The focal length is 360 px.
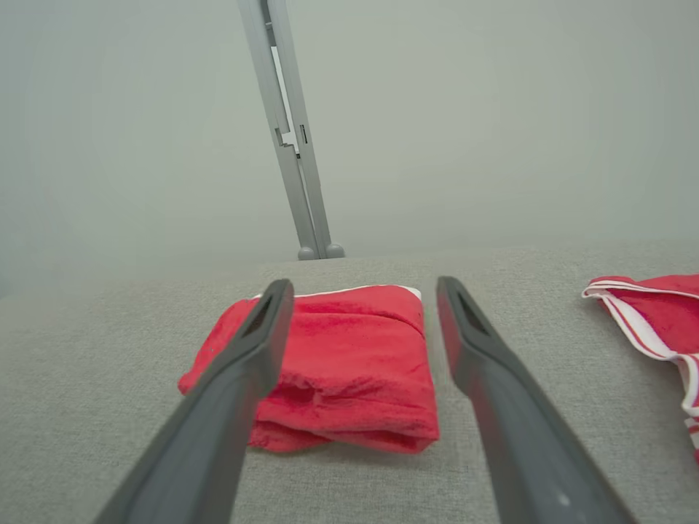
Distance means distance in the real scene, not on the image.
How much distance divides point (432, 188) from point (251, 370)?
699 mm

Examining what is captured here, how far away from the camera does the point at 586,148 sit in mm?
662

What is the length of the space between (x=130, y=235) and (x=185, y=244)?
0.460 ft

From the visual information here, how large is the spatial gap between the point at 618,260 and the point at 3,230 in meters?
1.304

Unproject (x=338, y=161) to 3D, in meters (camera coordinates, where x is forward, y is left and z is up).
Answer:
(0.726, 0.021, 0.202)

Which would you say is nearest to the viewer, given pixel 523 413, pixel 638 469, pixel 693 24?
pixel 523 413

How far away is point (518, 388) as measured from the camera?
2.74 inches

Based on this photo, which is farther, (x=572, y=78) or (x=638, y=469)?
(x=572, y=78)

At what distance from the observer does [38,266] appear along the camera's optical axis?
0.949m

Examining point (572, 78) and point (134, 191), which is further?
point (134, 191)

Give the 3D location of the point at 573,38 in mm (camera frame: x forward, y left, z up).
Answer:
(581, -373, 372)

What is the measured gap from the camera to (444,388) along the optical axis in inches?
10.08

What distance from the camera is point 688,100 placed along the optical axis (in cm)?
60.3

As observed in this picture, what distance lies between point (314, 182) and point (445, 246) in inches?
12.34

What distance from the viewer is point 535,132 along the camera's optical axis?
658 millimetres

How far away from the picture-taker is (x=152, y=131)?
29.10 inches

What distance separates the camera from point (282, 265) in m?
0.488

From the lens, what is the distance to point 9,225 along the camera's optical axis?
0.896 meters

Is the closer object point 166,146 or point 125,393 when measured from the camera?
point 125,393

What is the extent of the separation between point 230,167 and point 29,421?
57.6cm

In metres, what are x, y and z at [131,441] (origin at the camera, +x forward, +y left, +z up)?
(0.255, 0.157, -0.129)

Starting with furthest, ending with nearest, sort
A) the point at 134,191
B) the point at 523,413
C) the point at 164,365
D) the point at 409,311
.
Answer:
the point at 134,191 → the point at 164,365 → the point at 409,311 → the point at 523,413
